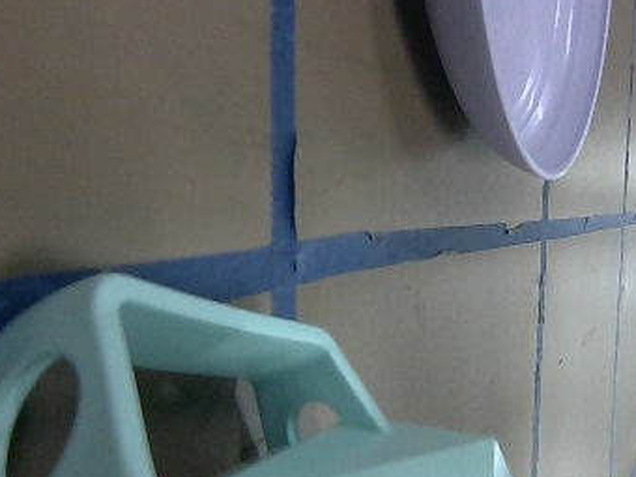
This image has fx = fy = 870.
Between pixel (68,296) and pixel (440,442), the greater distance from the camera belongs to pixel (440,442).
Between pixel (451,247) and pixel (53,333), the greater distance from the camera belongs to pixel (451,247).
Between pixel (302,14) and pixel (173,236), the greater distance from the camera belongs to pixel (302,14).
The distance separating pixel (440,442) and pixel (302,14) is roughly 10.2 cm.
The depth of pixel (470,251) is 31.6 cm.
Measured in 3D, the distance from pixel (173,236) to pixel (451,247) is 15.2 cm.
